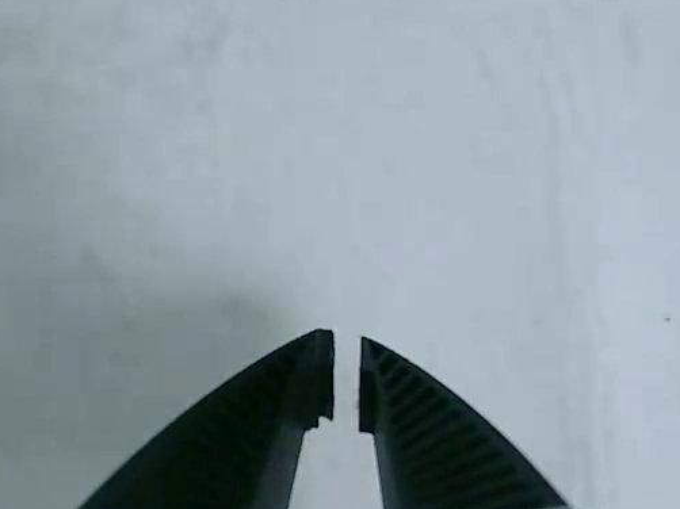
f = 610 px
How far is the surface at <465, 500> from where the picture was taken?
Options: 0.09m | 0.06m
0.09m
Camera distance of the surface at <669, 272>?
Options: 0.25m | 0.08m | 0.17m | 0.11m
0.17m
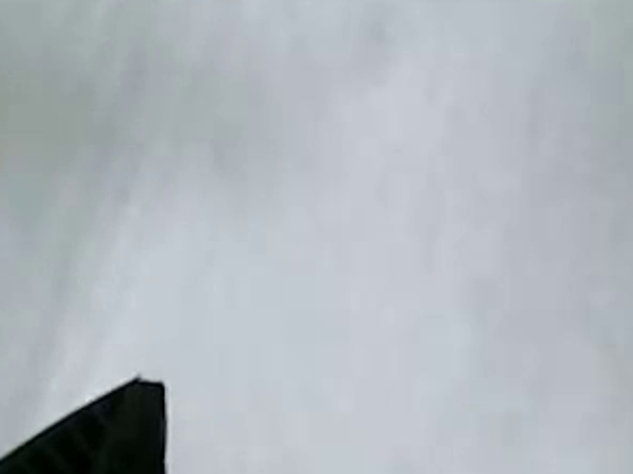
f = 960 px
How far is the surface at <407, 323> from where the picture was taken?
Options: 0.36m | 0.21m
0.21m
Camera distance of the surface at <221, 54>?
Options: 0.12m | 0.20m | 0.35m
0.20m
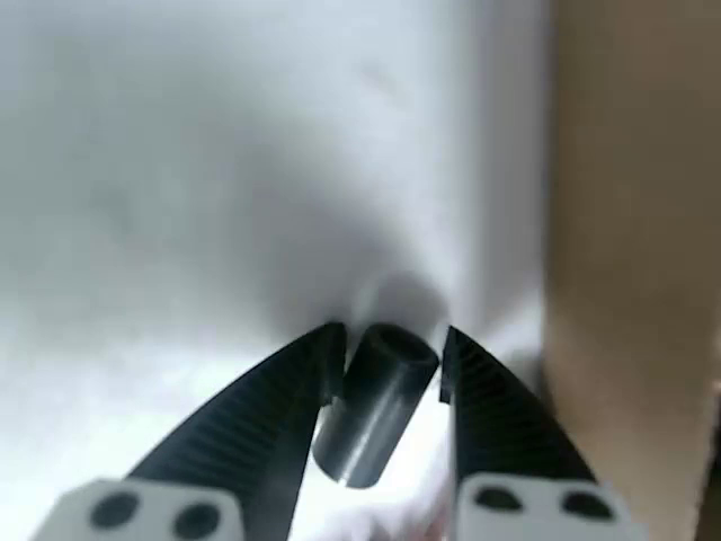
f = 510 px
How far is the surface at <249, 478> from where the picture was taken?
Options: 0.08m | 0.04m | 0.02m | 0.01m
0.08m
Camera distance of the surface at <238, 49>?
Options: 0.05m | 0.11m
0.11m
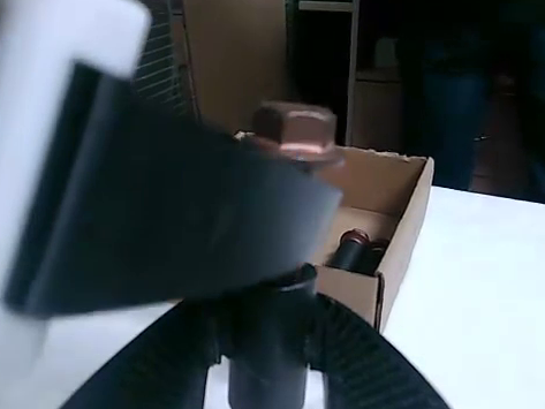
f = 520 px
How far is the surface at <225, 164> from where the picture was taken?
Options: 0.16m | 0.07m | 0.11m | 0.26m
0.07m
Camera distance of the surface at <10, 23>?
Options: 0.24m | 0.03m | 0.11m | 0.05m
0.05m
